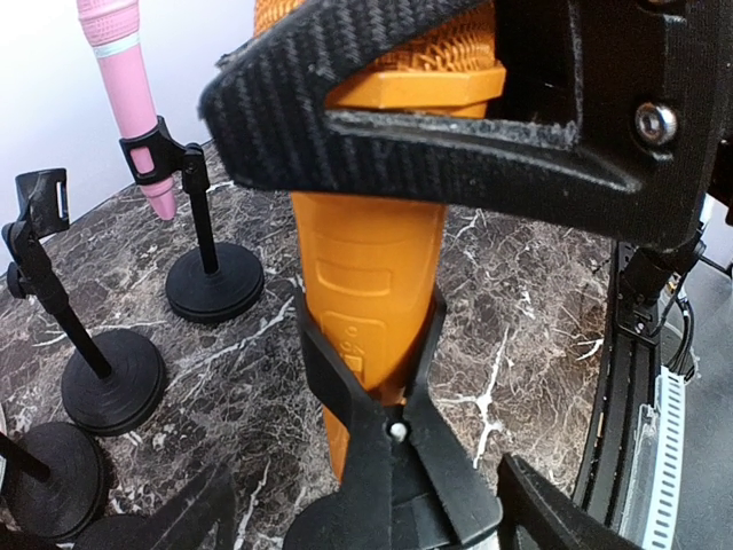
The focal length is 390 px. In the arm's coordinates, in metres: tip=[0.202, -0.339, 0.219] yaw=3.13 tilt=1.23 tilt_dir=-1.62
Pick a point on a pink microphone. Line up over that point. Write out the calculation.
Pink microphone: at (110, 22)
Spot straight below the gripper: (366, 484)
Error right in the picture ≈ -0.171 m
Error up in the picture ≈ 0.219 m
Picture right, in the arm's axes = (cos(yaw), sin(yaw)) = (cos(3.13), sin(3.13)) = (-1.000, 0.012)
Picture up, in the arm's axes = (-sin(yaw), cos(yaw)) = (-0.012, -1.000)
Move = error right · picture right + error up · picture up = -0.171 · (-1.000, 0.012) + 0.219 · (-0.012, -1.000) = (0.168, -0.221) m
Target = tip + move = (0.202, -0.339) + (0.168, -0.221) = (0.370, -0.560) m
Length of the move = √(0.168² + (-0.221)²) = 0.278 m
Lined up to begin with (within 0.02 m)? 0.278 ≥ 0.02, so no
